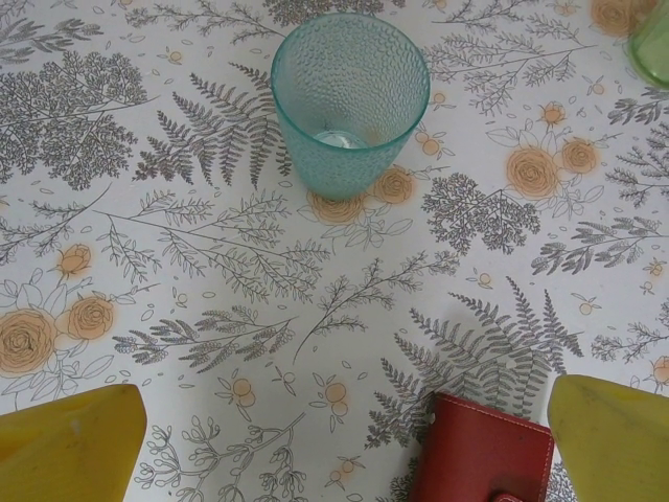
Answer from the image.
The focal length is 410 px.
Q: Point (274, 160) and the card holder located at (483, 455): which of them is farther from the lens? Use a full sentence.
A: Between point (274, 160) and the card holder located at (483, 455), the one lying at greater depth is point (274, 160).
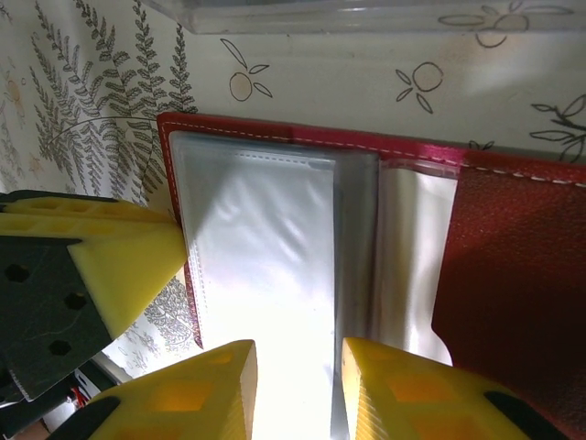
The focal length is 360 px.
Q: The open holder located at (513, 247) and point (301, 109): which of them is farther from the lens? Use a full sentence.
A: Between the open holder located at (513, 247) and point (301, 109), the one lying at greater depth is point (301, 109).
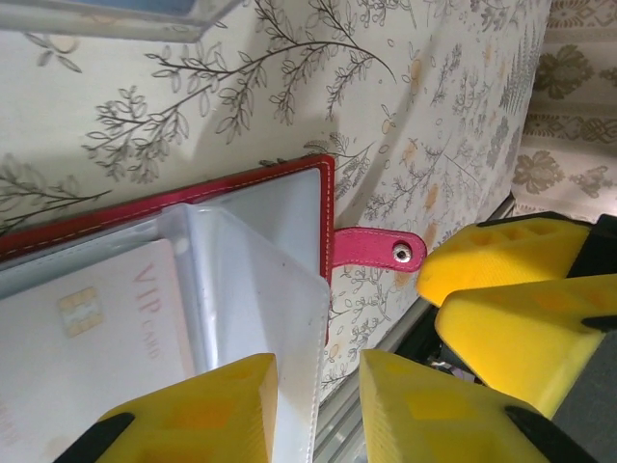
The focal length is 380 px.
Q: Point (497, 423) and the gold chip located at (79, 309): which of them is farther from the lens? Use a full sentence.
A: Between point (497, 423) and the gold chip located at (79, 309), the one lying at greater depth is the gold chip located at (79, 309).
